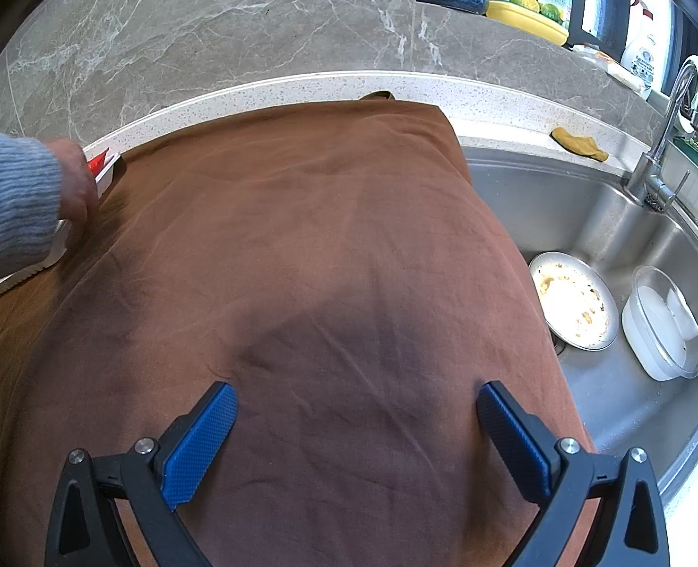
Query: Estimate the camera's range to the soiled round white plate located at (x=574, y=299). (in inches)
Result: 16.1 in.
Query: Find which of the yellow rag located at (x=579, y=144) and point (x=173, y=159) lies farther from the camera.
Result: The yellow rag located at (x=579, y=144).
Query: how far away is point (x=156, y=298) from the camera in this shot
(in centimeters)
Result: 15.8 cm.
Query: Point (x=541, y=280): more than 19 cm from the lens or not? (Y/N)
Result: Y.
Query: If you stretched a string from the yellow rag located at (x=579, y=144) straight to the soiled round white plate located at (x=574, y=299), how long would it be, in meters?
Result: 0.281 m.
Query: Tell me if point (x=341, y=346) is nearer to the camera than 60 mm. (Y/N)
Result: N.
